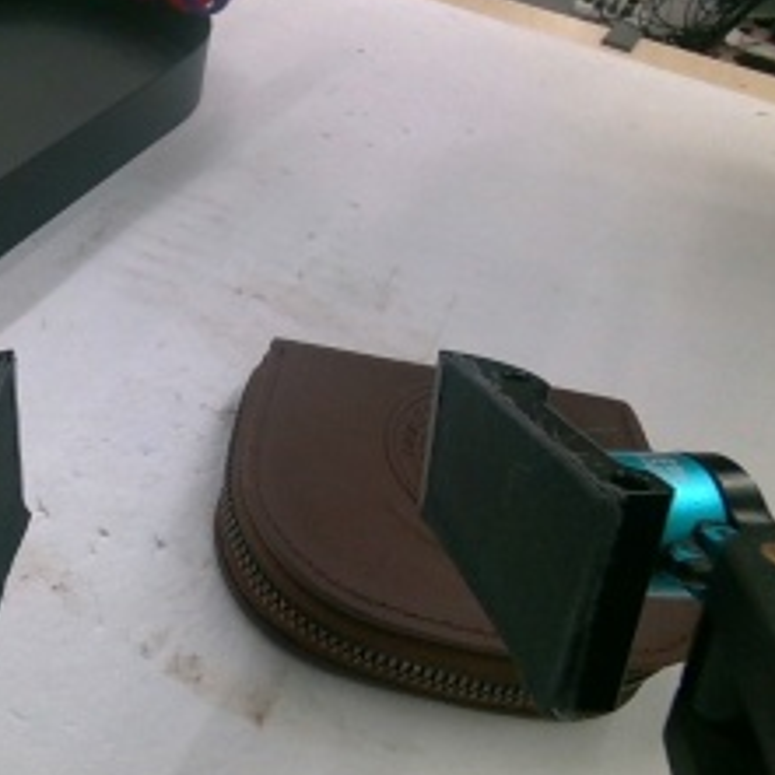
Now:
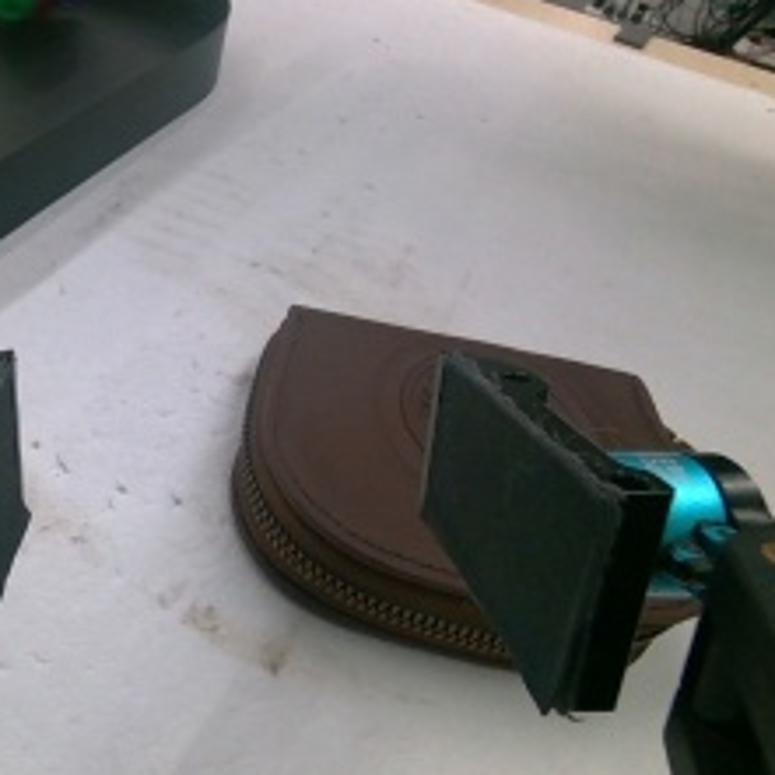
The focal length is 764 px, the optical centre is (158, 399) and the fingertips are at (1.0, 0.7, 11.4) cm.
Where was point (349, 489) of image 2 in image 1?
[332, 534]
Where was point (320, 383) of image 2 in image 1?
[302, 419]
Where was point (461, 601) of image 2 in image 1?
[445, 650]
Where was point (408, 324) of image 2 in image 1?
[392, 354]
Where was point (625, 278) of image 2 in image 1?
[614, 296]
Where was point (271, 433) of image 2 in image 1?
[253, 470]
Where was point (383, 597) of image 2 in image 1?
[368, 646]
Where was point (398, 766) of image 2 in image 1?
out of view
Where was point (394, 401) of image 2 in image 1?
[378, 437]
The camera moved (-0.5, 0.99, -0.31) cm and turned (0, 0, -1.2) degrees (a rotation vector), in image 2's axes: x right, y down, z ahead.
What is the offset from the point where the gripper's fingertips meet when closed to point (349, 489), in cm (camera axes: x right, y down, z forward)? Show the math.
In image 1: (332, 534)
Lens distortion: small
With the camera's turn undone = (332, 534) rotated by (0, 0, 1.2) degrees = (329, 538)
Disparity in y = 538 − 489 = 49 px
Pixels from centre = 538 − 399 = 139 px
Depth = (focal length × move down − pixels from centre × move ahead) / disparity = (764 × 0.99 − 139 × (-0.31)) / 49 = (756.36 − (-43.09)) / 49 = 799.45 / 49 = 16.3 cm
Right of the camera = (x − centre x) × depth / focal length = (349 − 158) × 16.3 / 764 = 4.1 cm
Down from the camera = (y − centre y) × depth / focal length = (489 − 399) × 16.3 / 764 = 1.9 cm
Offset = (right, down, depth) − fingertips = (4.1, 1.9, 16.3) − (1.0, 0.7, 11.4) = (3.1, 1.2, 4.9) cm
Would closing now pinch that exact spot? no
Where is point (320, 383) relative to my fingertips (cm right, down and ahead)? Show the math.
In image 1: (302, 419)
Lens distortion: small
With the camera's turn undone = (302, 419) rotated by (0, 0, 1.2) degrees = (302, 422)
Disparity in y = 422 − 383 = 39 px
Pixels from centre = 422 − 399 = 23 px
Depth = (focal length × move down − pixels from centre × move ahead) / disparity = (764 × 0.99 − 23 × (-0.31)) / 39 = (756.36 − (-7.13)) / 39 = 763.49 / 39 = 19.6 cm
Right of the camera = (x − centre x) × depth / focal length = (320 − 158) × 19.6 / 764 = 4.2 cm
Down from the camera = (y − centre y) × depth / focal length = (383 − 399) × 19.6 / 764 = -0.4 cm
Offset = (right, down, depth) − fingertips = (4.2, -0.4, 19.6) − (1.0, 0.7, 11.4) = (3.2, -1.1, 8.2) cm
Would closing now pinch that exact spot? no
